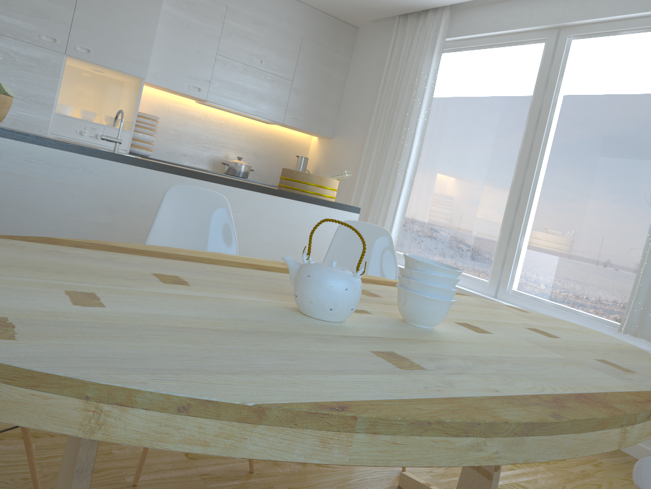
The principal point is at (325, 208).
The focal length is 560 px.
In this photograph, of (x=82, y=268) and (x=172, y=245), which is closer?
(x=82, y=268)

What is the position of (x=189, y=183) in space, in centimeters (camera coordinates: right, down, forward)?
(-70, -13, 290)

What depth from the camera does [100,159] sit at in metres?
2.64

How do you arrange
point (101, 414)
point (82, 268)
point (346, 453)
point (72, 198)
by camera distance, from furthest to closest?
point (72, 198), point (82, 268), point (346, 453), point (101, 414)

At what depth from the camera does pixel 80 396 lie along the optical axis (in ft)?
2.07

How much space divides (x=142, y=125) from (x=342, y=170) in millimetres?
1909

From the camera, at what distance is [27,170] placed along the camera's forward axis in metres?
2.48

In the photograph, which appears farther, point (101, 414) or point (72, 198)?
point (72, 198)

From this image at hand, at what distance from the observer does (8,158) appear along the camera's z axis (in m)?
2.43

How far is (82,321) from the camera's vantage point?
82 cm

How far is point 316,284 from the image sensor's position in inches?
45.8

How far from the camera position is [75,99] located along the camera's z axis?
15.5ft

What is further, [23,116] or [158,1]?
[158,1]

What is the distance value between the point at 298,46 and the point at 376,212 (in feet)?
5.95

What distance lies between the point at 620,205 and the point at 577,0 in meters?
1.41

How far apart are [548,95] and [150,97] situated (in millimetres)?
3341

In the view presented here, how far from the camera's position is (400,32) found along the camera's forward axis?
5.09 metres

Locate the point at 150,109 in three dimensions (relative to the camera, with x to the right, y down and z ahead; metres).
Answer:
(-1.58, -0.90, 5.08)

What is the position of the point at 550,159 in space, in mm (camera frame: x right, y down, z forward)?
(1516, -333, 3797)

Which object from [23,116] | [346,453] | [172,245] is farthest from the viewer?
[23,116]

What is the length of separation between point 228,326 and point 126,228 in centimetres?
196

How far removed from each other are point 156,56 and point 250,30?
91 centimetres

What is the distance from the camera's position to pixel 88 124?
4.28m
